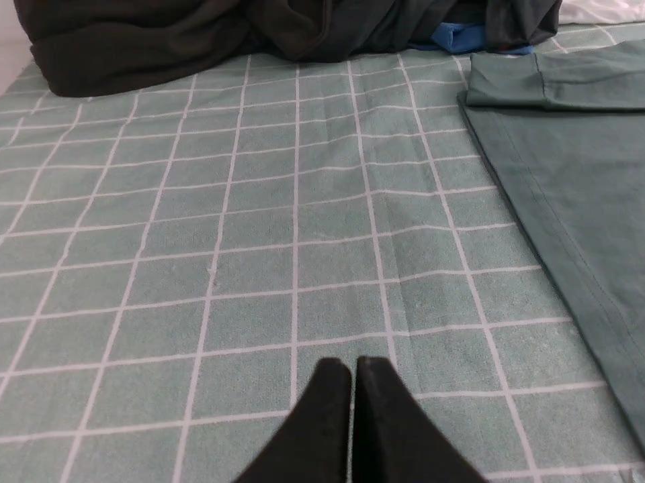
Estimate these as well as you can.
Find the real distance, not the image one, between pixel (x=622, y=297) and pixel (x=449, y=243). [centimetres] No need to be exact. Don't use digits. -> nine centimetres
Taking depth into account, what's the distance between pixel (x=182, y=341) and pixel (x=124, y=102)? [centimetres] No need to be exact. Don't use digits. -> thirty-one centimetres
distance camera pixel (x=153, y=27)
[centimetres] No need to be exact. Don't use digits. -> fifty-five centimetres
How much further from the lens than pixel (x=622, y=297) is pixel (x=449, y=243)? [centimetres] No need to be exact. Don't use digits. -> five centimetres
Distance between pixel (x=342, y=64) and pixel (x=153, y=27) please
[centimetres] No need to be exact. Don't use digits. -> seventeen centimetres
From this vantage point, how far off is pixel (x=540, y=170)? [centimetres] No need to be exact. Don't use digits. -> thirty-nine centimetres
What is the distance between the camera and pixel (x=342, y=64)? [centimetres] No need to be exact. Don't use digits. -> fifty-six centimetres
